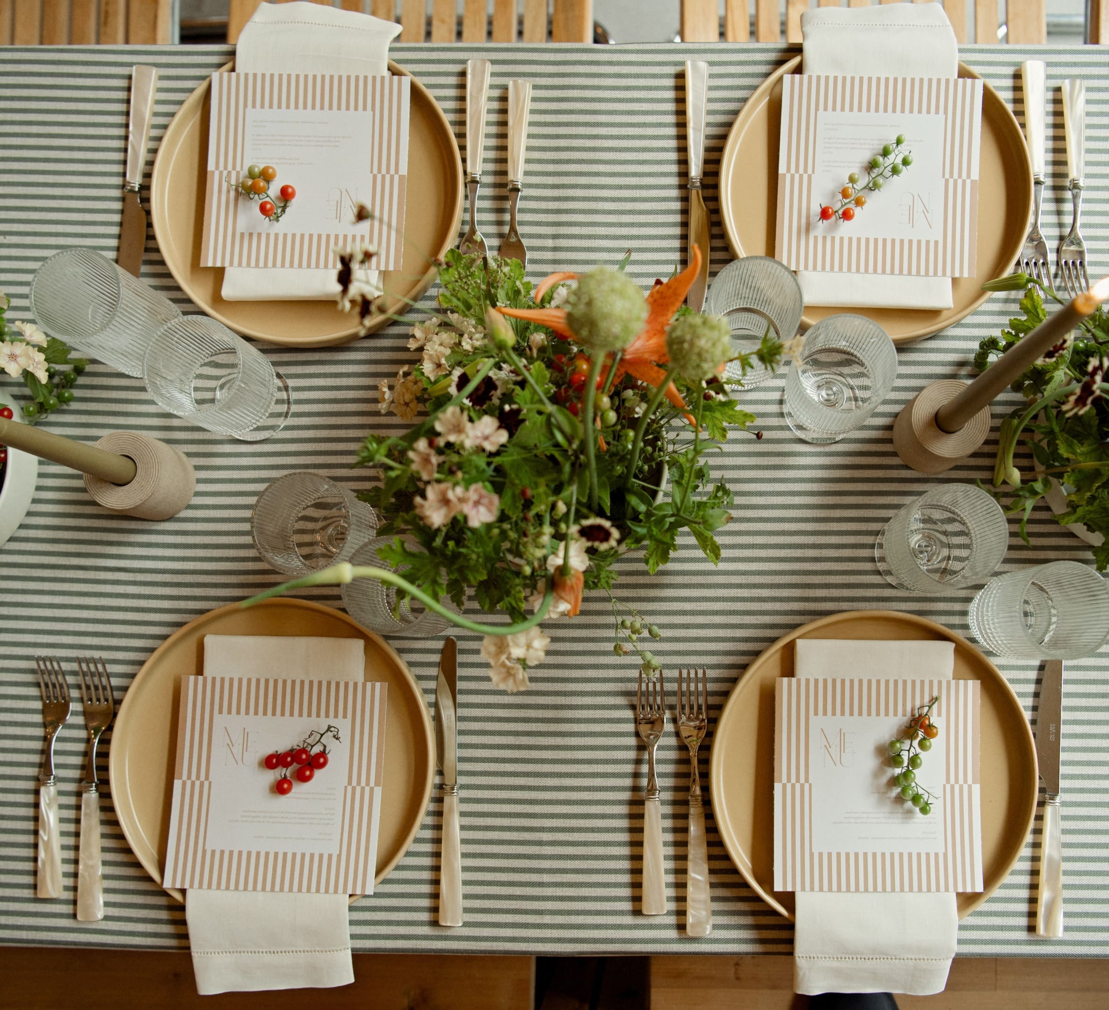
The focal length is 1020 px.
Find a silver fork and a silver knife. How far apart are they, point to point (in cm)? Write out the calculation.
Silver fork: at (695, 832), depth ≈ 81.2 cm
Silver knife: at (448, 784), depth ≈ 81.9 cm
Offset across the image ≈ 20.1 cm
Depth offset = 81.9 - 81.2 = 0.7 cm
Straight-line distance = √(offset across the image² + depth offset²) = √(20.1² + 0.7²) = 20.1 cm
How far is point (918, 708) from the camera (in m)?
0.81
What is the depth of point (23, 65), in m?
0.88
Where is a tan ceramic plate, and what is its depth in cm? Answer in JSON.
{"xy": [757, 754], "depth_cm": 81.7}
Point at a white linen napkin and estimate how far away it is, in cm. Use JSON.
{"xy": [265, 916], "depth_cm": 79.7}
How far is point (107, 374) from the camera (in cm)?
86.0
